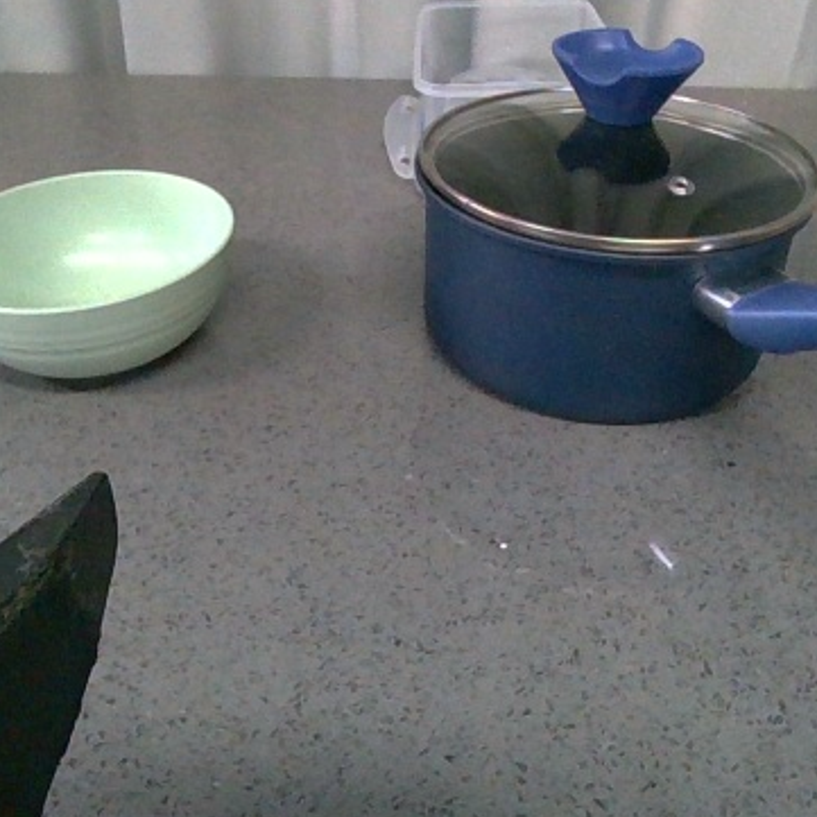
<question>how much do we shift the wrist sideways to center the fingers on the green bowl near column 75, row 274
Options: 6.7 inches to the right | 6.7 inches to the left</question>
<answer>6.7 inches to the left</answer>
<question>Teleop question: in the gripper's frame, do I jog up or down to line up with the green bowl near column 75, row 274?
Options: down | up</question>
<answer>down</answer>
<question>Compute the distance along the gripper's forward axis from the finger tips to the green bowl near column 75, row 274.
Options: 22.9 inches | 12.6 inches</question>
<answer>12.6 inches</answer>
